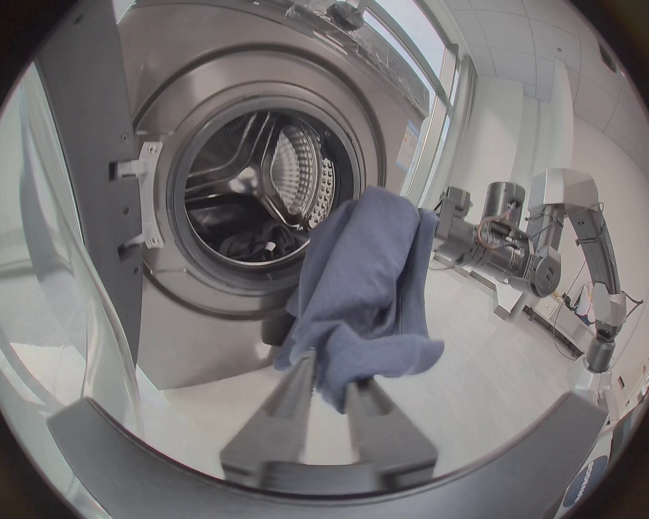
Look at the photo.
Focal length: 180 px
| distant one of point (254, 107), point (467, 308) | point (467, 308) |
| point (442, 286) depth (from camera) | 1408 mm |
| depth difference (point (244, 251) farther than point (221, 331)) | 83 mm |
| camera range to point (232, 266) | 306 mm |
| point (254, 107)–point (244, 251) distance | 289 mm |
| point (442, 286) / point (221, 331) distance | 1704 mm |
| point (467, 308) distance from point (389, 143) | 1458 mm |
